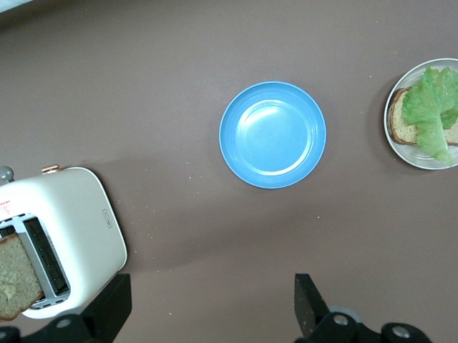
In the picture, would the bread slice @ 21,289 be moved right or left to get to the blue plate @ 273,128?
[A] right
[B] left
Answer: [A]
Does the toaster have to move left or right to be centred horizontally in the picture?
[A] right
[B] left
Answer: [A]
Is the width of the blue plate @ 273,128 shorter than 8 cm?
[A] No
[B] Yes
Answer: [A]
Please state whether the toaster is down or up from the bread slice in the image frame.
[A] up
[B] down
Answer: [A]
To reach the blue plate @ 273,128 in this image, which way should the bread slice go vertically?
[A] up
[B] down
Answer: [A]
